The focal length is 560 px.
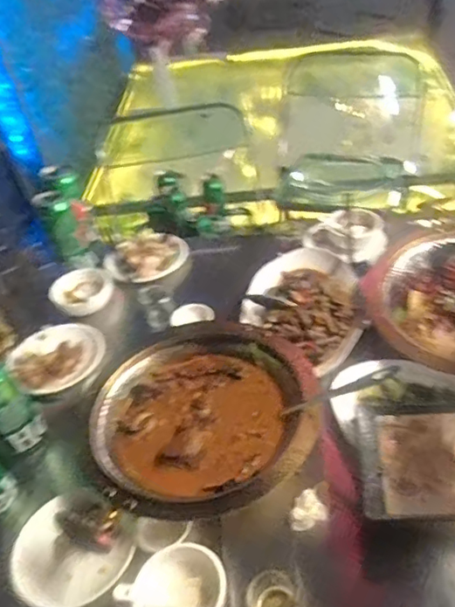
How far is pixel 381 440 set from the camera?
71.6 centimetres

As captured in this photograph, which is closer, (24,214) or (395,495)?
(395,495)

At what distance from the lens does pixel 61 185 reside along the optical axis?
1.112 m

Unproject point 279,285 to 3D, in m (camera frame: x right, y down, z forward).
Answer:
(0.099, -0.030, 1.029)

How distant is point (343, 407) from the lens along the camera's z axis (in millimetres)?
804

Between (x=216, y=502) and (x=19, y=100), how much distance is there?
2050mm

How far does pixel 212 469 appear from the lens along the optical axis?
0.782 m

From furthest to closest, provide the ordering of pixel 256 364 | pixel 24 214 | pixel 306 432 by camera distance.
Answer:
pixel 24 214 → pixel 256 364 → pixel 306 432

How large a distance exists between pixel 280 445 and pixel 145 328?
440 mm

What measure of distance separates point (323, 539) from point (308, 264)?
51.3cm

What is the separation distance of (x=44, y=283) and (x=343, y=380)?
0.682 m

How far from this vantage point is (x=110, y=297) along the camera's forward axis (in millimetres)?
1113

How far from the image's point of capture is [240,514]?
2.351 ft

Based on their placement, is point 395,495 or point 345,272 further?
point 345,272

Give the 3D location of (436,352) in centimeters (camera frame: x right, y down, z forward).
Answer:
(32.3, 7.8, 82.4)

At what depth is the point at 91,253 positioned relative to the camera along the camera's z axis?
3.758ft

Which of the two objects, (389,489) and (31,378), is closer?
(389,489)

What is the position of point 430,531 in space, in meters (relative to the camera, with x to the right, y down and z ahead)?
(0.252, 0.284, 0.649)

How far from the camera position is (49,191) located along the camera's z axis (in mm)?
1086

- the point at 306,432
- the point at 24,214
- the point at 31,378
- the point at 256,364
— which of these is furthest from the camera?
the point at 24,214

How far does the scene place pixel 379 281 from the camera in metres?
0.942

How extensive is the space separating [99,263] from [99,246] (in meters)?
0.057

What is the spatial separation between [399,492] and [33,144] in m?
2.256
